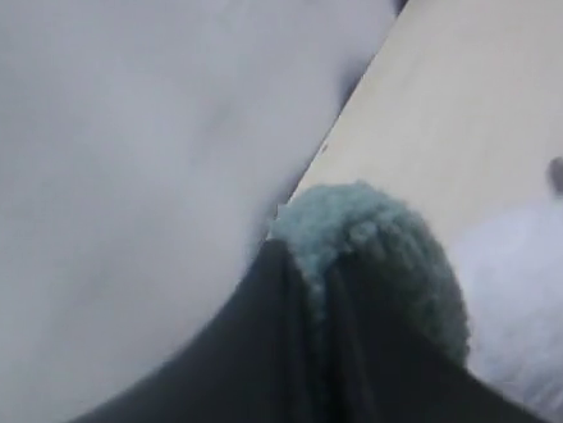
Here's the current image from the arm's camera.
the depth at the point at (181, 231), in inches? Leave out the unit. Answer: 20.2
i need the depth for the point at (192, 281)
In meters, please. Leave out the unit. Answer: 0.530
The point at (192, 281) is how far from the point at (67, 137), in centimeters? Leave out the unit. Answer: 16.4
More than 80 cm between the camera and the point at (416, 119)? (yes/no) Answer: no
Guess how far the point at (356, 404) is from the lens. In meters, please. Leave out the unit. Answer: 0.067
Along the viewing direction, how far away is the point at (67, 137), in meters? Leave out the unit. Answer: 0.425
